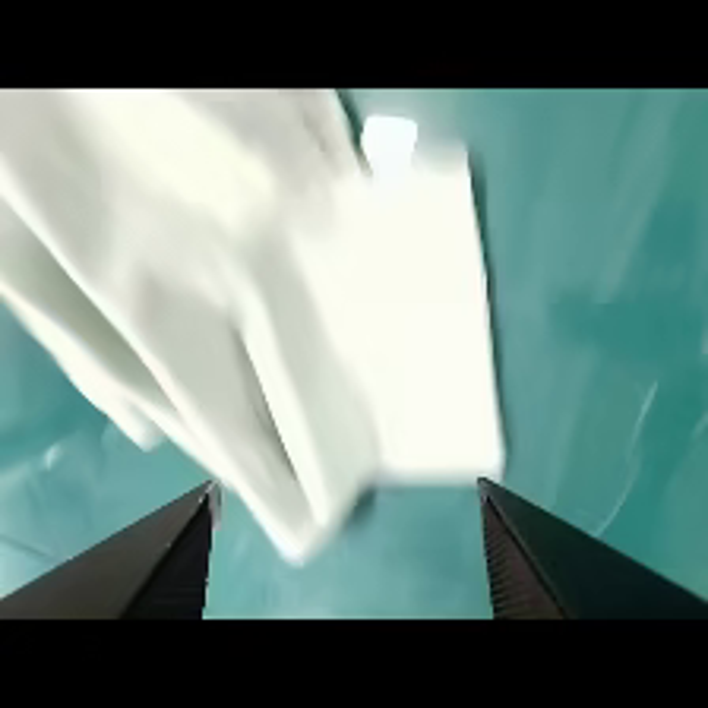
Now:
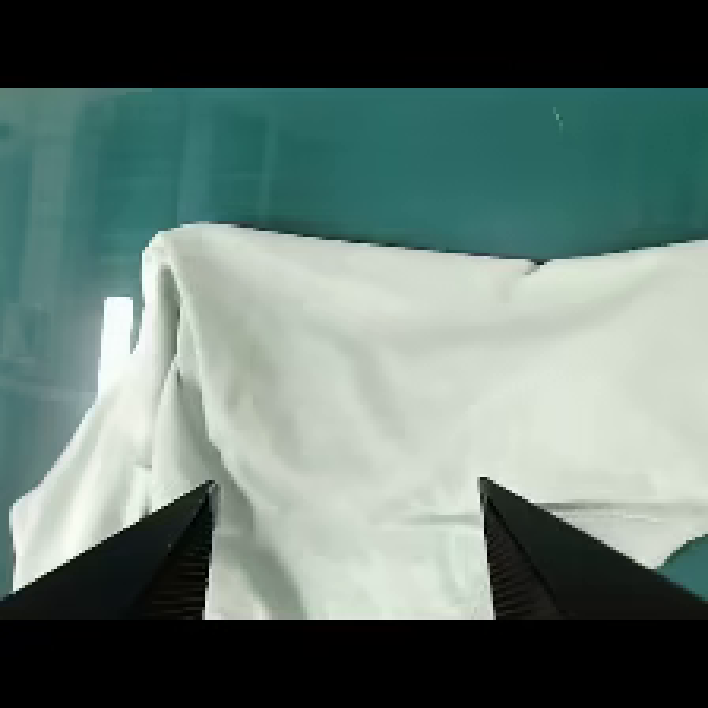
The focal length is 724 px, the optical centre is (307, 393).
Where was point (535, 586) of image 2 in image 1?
on the gripper
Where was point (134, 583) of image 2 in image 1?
on the gripper
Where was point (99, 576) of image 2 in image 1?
on the gripper
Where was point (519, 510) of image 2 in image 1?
on the gripper
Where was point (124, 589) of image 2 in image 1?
on the gripper
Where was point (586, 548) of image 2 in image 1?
on the gripper
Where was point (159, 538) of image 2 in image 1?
on the gripper
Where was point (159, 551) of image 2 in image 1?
on the gripper
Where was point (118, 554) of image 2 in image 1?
on the gripper
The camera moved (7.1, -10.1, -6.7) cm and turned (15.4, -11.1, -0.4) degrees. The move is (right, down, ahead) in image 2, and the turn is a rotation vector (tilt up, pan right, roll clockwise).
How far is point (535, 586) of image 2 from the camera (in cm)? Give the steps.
In image 1: it moves with the camera, so can't triangulate
Depth by eye ≈ 12.7 cm
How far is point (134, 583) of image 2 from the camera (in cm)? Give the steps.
In image 1: it moves with the camera, so can't triangulate
Depth by eye ≈ 11.6 cm
